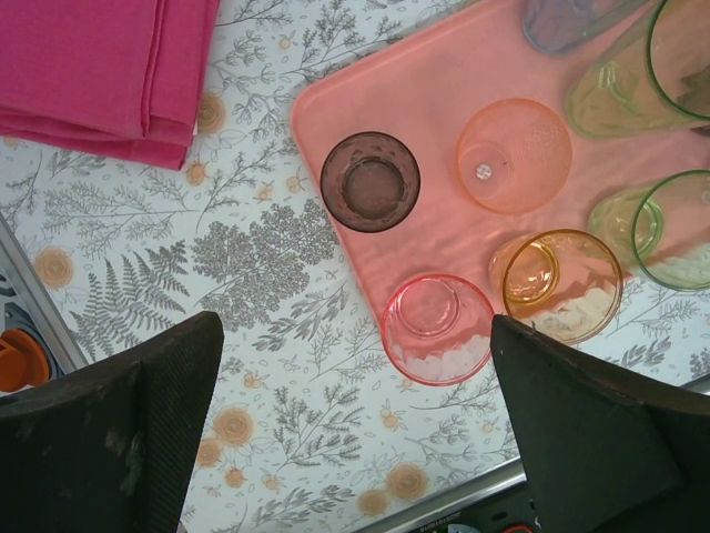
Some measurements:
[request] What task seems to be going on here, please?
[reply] Handling cups, perhaps arranging them
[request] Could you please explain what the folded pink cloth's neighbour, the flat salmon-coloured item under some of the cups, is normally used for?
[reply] It is a tray, normally used for carrying or holding things such as cups and dishes.
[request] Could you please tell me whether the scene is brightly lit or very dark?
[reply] Fairly bright, even lighting
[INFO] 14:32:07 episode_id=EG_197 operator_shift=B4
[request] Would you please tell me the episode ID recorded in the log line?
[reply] The episode ID in the log line is EG_197.
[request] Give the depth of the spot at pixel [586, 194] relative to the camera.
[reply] 38.3 cm
